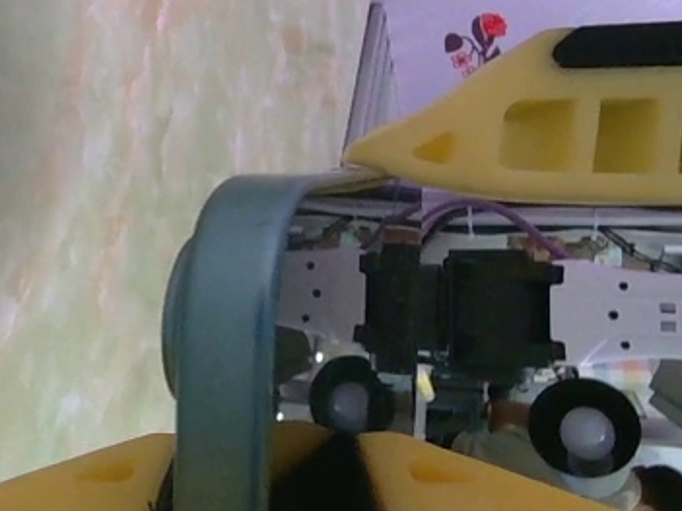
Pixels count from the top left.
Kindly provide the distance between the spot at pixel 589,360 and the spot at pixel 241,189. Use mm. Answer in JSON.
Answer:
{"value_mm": 450}
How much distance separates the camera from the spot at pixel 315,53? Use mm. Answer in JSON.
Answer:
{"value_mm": 470}
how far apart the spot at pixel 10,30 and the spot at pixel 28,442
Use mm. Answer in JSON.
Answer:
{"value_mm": 101}
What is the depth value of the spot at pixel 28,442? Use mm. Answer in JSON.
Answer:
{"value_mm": 187}
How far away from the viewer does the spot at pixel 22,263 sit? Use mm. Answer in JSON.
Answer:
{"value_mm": 181}
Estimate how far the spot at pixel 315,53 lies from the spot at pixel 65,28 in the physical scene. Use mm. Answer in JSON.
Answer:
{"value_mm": 289}
